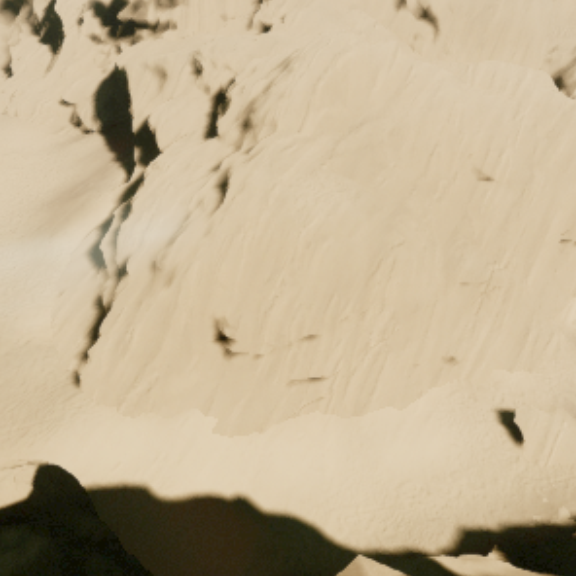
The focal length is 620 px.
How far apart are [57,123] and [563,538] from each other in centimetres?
4903

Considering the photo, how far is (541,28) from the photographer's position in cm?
4807

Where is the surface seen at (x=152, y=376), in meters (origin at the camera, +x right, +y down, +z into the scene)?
(-6.72, 4.37, 30.29)

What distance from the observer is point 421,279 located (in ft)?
110

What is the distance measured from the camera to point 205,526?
27.7m

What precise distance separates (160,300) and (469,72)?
2811cm

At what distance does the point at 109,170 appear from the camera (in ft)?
150

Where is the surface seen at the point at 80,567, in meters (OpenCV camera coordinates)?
(-5.74, 7.70, 16.80)

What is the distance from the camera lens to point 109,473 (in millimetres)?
28122

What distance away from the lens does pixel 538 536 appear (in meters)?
29.9

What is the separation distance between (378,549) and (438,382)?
1184 cm

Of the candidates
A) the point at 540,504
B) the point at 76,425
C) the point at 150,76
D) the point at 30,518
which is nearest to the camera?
the point at 30,518

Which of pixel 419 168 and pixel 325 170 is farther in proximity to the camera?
pixel 419 168

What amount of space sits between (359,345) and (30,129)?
37.0 metres

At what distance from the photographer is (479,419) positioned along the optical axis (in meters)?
36.0

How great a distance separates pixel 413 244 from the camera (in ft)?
111

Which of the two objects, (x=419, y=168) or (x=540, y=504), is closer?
(x=540, y=504)

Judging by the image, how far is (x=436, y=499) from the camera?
1249 inches

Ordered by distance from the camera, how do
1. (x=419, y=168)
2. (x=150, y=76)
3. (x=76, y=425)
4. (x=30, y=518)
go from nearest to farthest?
(x=30, y=518), (x=76, y=425), (x=419, y=168), (x=150, y=76)

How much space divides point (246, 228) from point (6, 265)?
1692 cm

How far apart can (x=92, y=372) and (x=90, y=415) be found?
2.12 meters

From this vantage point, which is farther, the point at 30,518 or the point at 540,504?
the point at 540,504

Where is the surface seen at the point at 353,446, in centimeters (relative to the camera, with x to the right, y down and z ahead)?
(333, 833, 3275)
